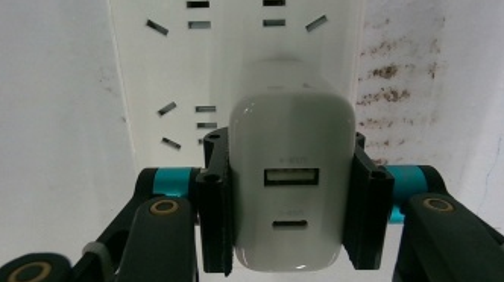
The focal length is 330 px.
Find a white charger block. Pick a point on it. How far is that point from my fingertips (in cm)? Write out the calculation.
Where the fingertips would meet: pixel (274, 173), depth ≈ 11.2 cm
White charger block: pixel (292, 144), depth ≈ 8.5 cm
Forward = object depth - fingertip depth = 8.5 - 11.2 = -2.7 cm
Right of the fingertips ≈ 0.2 cm
Down from the fingertips ≈ -0.9 cm
Straight-line distance = √(forward² + right² + down²) = √((-2.7)² + 0.2² + (-0.9)²) = 2.9 cm
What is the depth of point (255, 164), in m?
0.087
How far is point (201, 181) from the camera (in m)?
0.081
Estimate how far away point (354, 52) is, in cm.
11.4
